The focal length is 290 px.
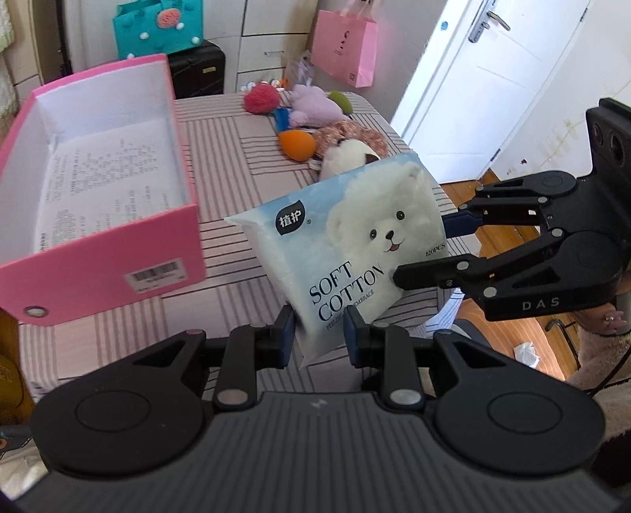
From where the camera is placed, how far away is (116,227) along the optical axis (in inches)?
5.86

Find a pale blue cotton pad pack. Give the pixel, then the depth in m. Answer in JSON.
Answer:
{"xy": [347, 245], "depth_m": 0.169}

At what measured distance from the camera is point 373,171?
6.86 inches

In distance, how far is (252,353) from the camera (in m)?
0.084

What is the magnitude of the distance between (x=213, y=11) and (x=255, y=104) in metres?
0.844

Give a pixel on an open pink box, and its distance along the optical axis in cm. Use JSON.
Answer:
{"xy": [165, 245], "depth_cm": 18.8}

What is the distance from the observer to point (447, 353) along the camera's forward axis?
0.082 metres

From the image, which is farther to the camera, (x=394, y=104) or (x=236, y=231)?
(x=394, y=104)

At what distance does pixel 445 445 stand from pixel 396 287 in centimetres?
15.5

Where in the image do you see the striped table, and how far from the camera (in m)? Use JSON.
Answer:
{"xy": [228, 157], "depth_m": 0.361}

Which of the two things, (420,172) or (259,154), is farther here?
(259,154)

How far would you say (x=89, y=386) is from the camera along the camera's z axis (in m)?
0.049

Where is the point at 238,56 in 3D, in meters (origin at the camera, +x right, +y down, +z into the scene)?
(-0.343, -0.813, 1.058)

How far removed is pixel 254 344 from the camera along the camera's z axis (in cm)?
9.5

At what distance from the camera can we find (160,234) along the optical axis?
0.175 metres

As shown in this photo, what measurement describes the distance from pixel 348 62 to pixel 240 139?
0.773 metres

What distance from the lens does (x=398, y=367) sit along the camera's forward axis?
7.6 centimetres

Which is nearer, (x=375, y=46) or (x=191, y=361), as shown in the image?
(x=191, y=361)

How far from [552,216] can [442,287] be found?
3.48 inches

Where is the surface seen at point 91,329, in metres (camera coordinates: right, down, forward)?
(-0.206, 0.078, 0.201)
